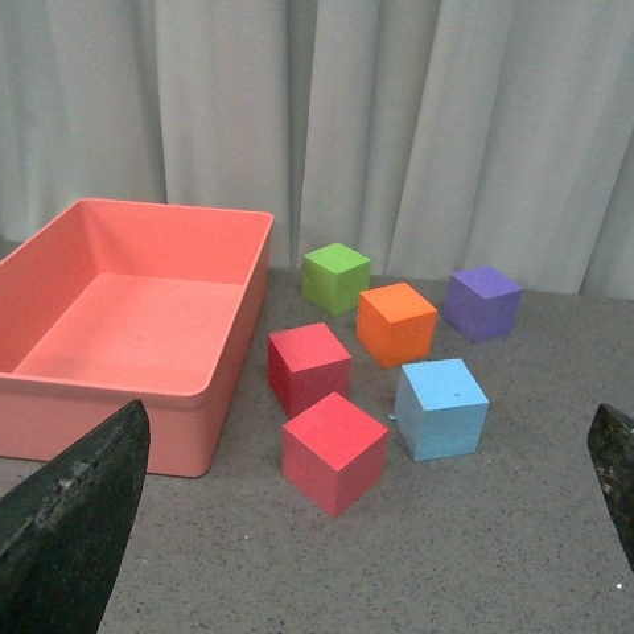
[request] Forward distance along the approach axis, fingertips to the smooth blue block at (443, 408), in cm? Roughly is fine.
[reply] 26
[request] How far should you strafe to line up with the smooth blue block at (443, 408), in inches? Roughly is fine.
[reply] right 4
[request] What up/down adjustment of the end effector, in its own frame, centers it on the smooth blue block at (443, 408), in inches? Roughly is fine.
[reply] down 8
